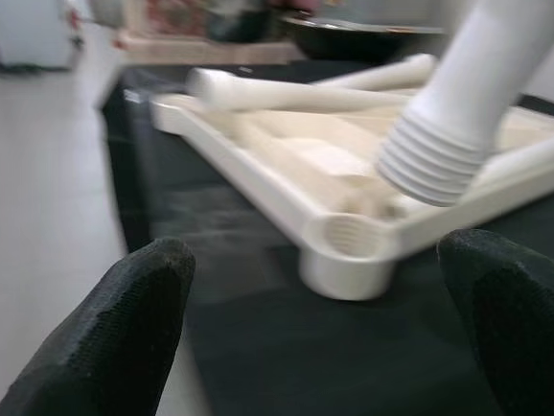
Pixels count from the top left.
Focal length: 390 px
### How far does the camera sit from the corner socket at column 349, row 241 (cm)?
Looks like 24.3 centimeters.

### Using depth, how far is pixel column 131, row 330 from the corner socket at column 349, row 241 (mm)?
Close to 189 millimeters.

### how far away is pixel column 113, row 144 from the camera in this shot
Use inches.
Somewhere near 35.4 inches.

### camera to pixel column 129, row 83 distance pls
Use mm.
Depth: 717 millimeters.

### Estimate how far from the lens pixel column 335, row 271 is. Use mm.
Depth: 234 millimeters.

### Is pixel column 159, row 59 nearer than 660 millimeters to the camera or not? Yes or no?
No

